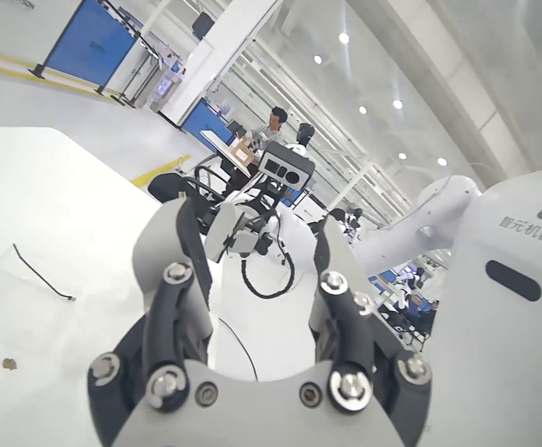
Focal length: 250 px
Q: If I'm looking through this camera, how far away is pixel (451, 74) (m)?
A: Close to 3.84 meters.
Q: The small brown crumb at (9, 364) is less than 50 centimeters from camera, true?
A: Yep
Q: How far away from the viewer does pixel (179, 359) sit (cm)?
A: Approximately 6 centimeters.
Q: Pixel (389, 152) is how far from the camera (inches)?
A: Maybe 233 inches.
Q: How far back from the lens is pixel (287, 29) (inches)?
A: I'd say 189 inches.
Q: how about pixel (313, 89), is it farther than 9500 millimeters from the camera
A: Nope
